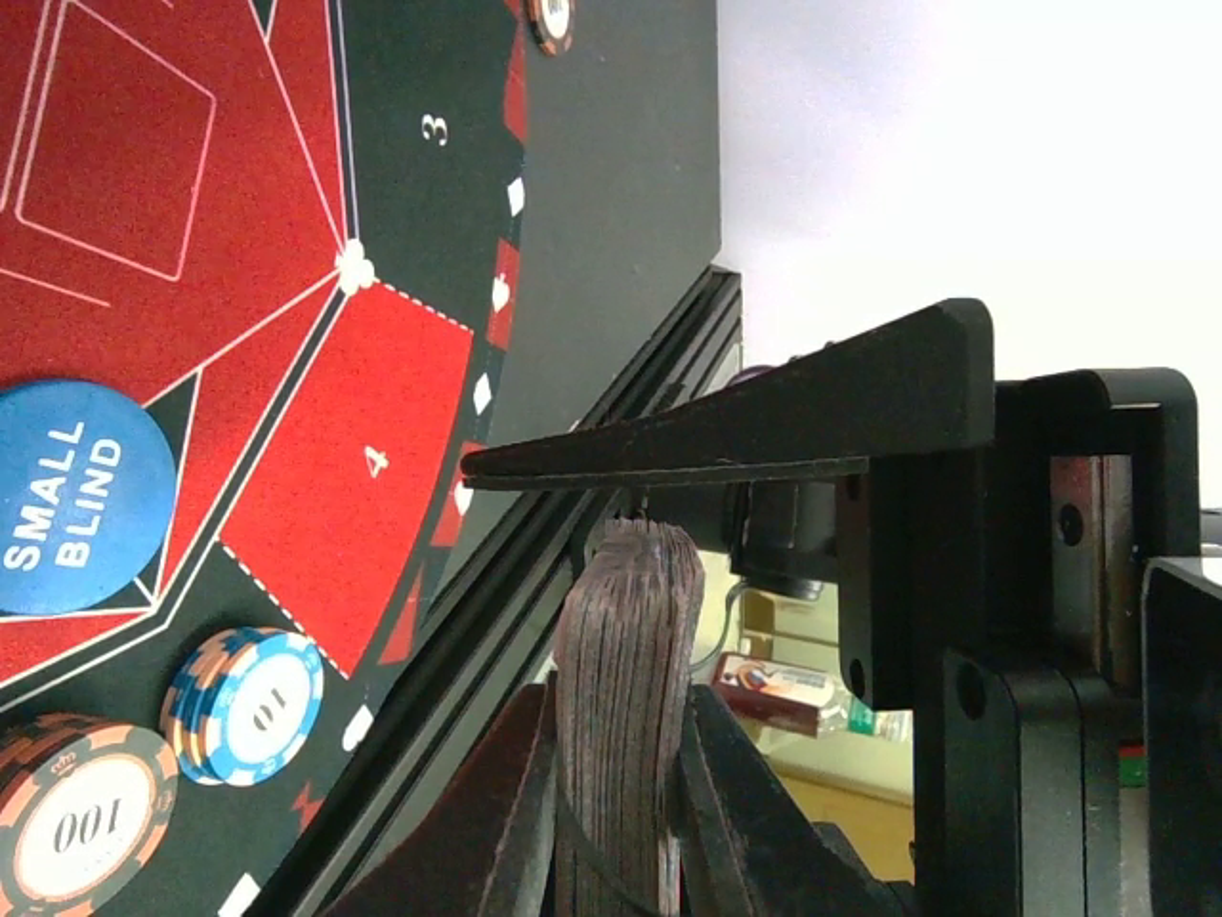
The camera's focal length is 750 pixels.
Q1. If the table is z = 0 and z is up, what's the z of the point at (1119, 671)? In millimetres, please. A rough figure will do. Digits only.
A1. 191

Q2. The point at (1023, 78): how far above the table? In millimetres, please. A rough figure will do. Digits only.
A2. 218

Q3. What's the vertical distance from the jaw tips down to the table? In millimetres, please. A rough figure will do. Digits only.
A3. 131

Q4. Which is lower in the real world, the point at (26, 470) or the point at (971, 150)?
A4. point at (26, 470)

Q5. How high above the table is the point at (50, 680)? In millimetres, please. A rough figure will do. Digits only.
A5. 0

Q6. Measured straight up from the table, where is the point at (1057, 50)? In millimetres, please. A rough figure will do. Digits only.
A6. 237

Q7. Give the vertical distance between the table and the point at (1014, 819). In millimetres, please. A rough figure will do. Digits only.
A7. 180

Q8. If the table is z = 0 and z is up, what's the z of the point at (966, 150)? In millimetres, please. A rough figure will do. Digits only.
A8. 187

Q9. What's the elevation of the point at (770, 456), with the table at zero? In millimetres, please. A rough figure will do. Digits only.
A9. 144

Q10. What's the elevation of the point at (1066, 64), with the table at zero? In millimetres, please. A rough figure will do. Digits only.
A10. 245

